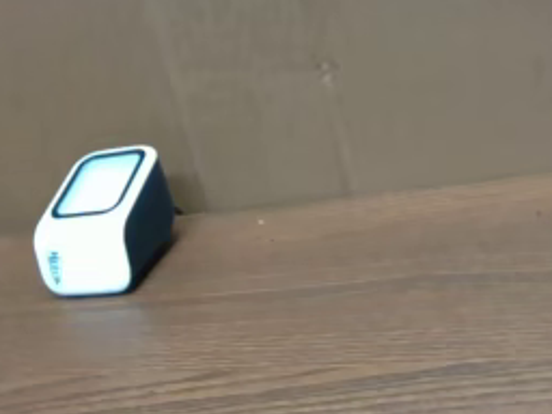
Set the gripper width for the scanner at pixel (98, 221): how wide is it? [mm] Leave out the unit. 124
